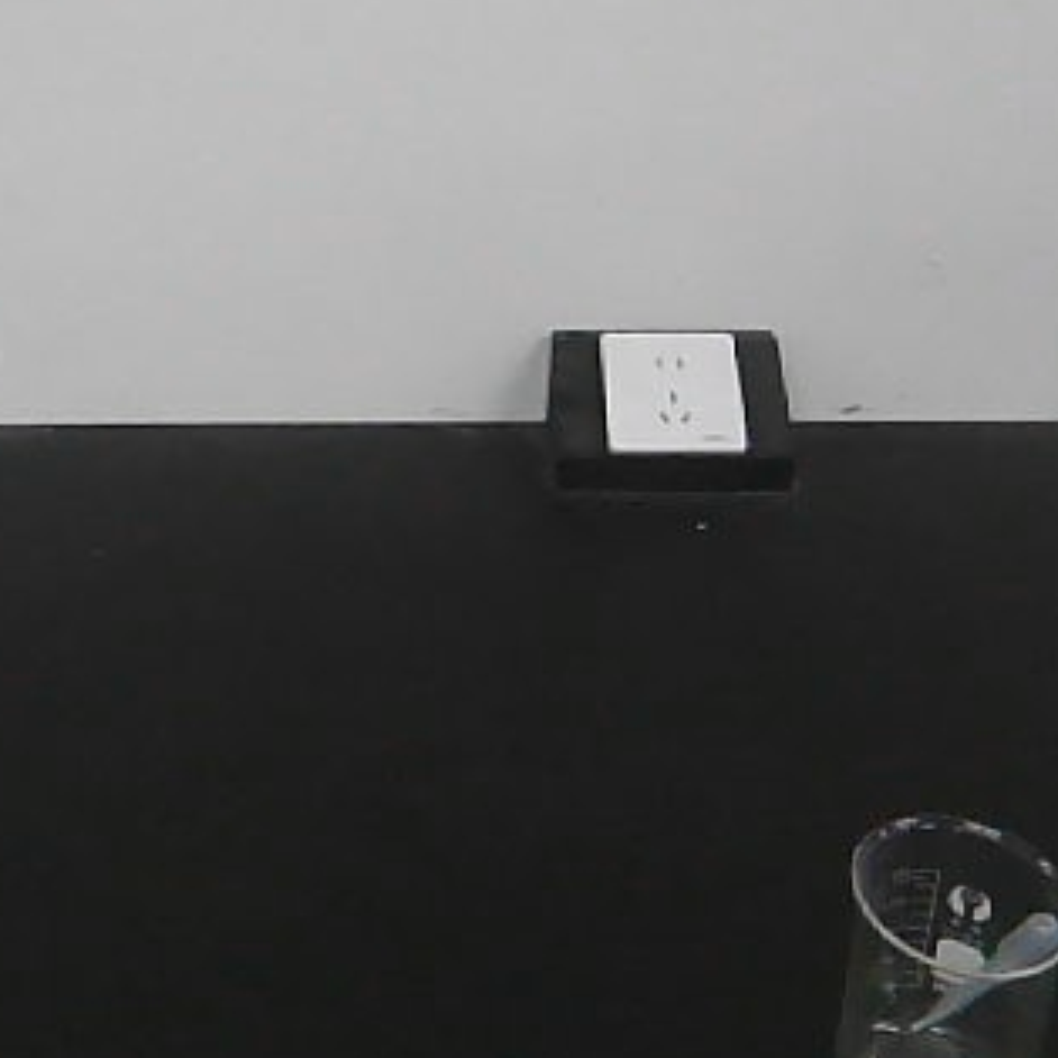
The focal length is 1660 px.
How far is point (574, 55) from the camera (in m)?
1.000
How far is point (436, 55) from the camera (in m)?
1.004
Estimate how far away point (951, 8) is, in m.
0.998
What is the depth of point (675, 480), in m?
1.017
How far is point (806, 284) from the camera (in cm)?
106.3
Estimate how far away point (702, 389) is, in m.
1.033
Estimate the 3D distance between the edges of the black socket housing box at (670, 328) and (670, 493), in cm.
10.9
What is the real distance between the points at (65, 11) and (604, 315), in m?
0.385
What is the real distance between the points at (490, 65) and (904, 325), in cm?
32.0
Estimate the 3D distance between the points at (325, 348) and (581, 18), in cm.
27.1
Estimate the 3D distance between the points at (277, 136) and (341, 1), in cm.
9.4
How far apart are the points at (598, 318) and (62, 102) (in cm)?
36.3
